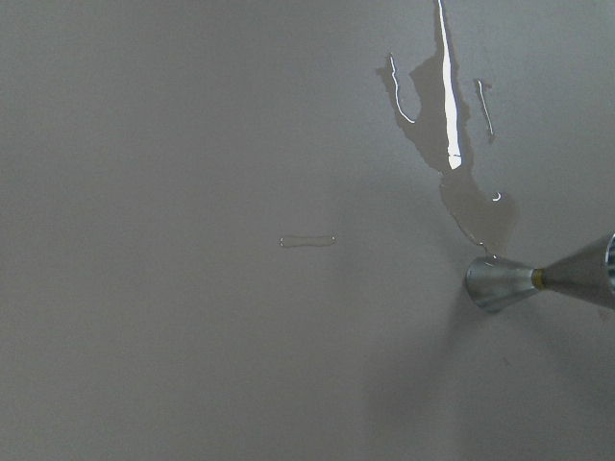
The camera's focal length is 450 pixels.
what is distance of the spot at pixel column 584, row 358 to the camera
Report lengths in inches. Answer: Approx. 13.3 in
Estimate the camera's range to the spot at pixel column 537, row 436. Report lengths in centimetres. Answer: Approx. 31.6 cm
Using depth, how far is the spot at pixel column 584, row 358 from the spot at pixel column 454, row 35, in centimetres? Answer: Approx. 27.0 cm
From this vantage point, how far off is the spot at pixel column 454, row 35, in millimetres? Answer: Approx. 353 mm
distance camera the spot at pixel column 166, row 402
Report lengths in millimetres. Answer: Approx. 257 mm
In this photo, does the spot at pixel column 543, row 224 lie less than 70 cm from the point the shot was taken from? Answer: Yes
